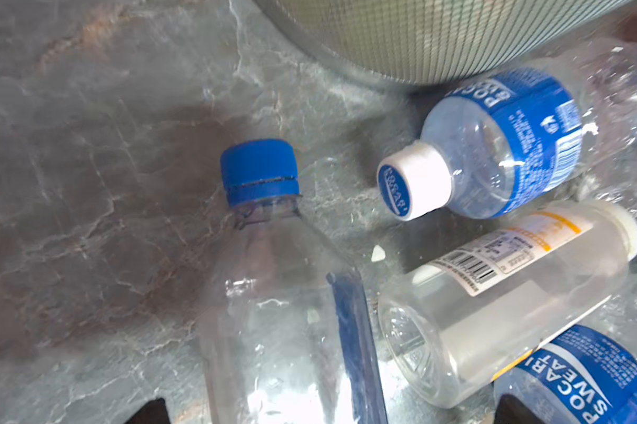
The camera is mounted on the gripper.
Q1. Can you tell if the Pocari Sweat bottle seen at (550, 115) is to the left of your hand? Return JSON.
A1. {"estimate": false}

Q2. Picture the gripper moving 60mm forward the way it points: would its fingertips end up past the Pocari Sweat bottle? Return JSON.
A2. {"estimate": false}

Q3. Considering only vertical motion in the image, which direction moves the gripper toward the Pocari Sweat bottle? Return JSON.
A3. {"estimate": "up"}

